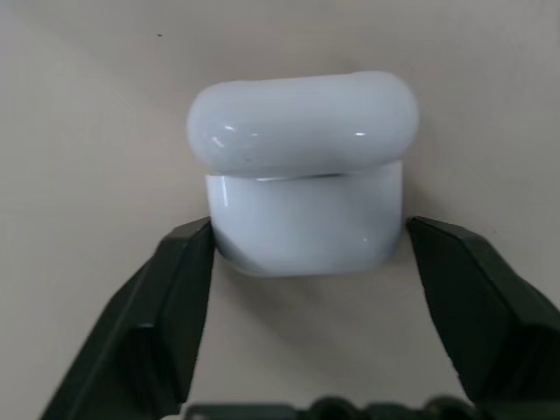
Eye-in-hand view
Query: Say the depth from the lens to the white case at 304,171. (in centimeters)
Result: Approx. 7.4cm
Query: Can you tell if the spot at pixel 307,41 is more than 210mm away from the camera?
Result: Nope
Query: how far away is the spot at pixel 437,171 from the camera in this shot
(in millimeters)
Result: Approx. 92mm
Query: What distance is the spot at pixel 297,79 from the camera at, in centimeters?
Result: Approx. 7.1cm
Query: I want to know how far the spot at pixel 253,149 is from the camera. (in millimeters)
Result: Approx. 69mm
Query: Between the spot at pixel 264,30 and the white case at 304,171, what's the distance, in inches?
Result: Approx. 1.7in
